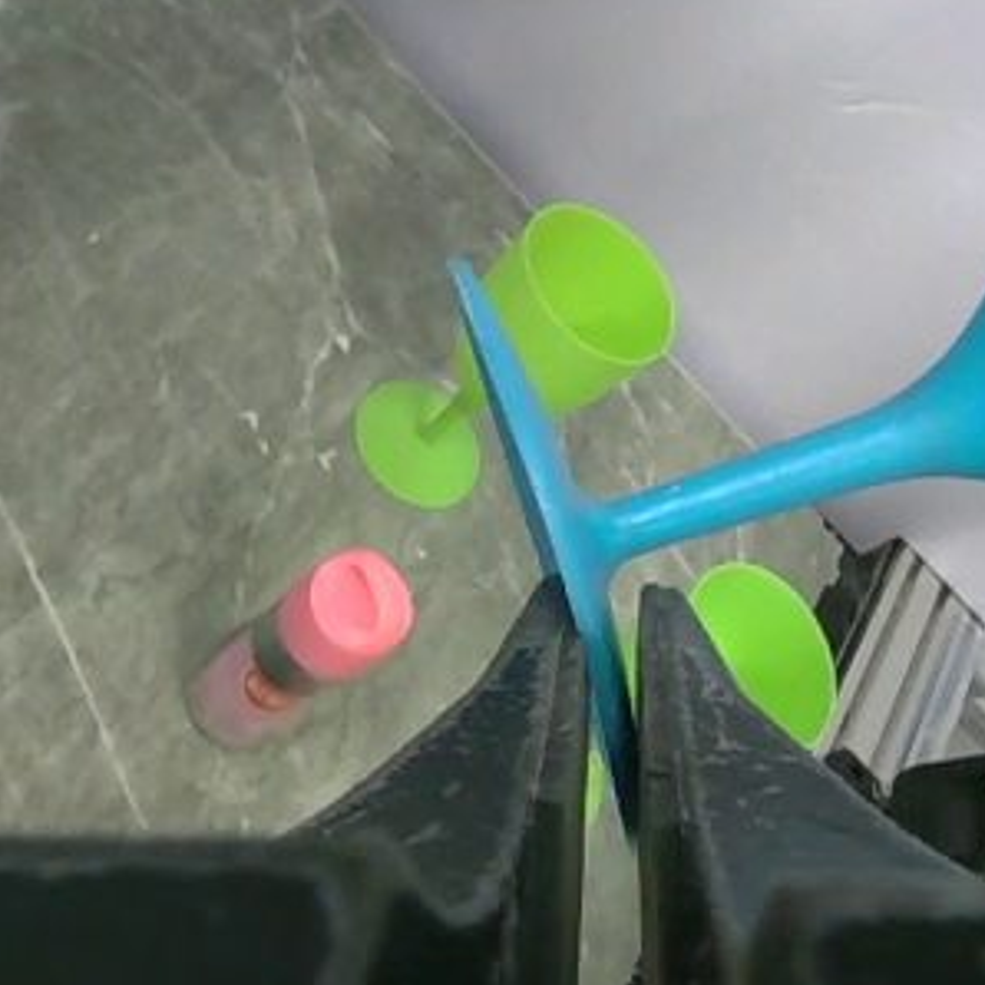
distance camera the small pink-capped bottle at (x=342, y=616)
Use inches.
approximately 18.4 inches
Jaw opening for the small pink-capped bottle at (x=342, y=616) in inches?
approximately 1.4 inches
